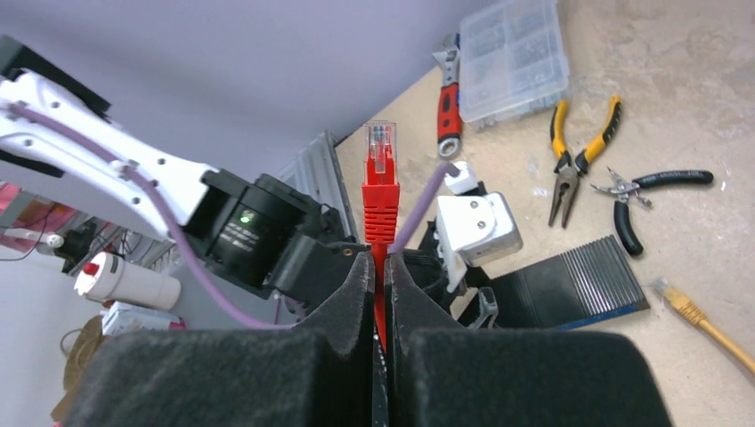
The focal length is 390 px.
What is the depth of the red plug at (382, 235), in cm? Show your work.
Physical size ~ 1.1 cm
Edge pixels: (365, 235), (394, 235)
Size in pixels = 394 - 365 = 29 px
Distance from the camera = focal length * physical size / size in pixels = 390 * 1.1 / 29 = 14.8 cm
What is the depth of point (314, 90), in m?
0.689
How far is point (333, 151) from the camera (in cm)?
73.8
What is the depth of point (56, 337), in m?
2.335
